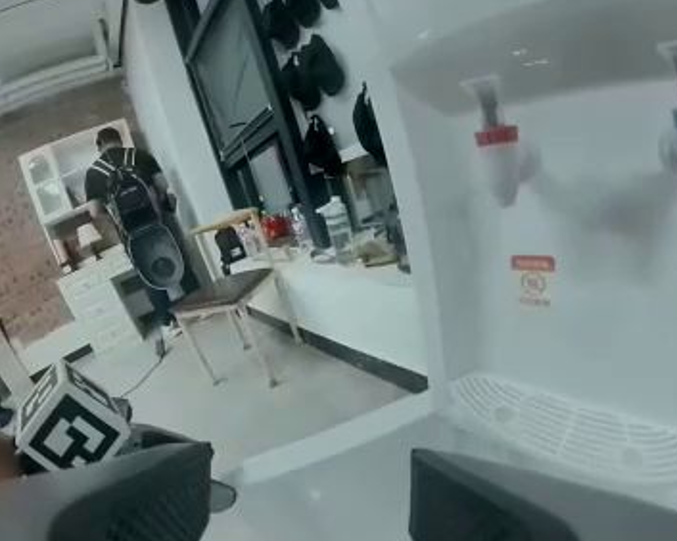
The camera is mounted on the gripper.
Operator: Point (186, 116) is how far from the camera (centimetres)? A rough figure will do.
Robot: 188 centimetres.
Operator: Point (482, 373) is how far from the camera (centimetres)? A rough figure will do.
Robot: 28 centimetres.
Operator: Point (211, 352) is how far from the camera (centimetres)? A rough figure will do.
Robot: 161 centimetres.
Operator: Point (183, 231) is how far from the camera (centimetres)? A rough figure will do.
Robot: 231 centimetres.
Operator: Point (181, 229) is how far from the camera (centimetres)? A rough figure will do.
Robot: 226 centimetres.
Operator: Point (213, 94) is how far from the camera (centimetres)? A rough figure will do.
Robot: 176 centimetres.
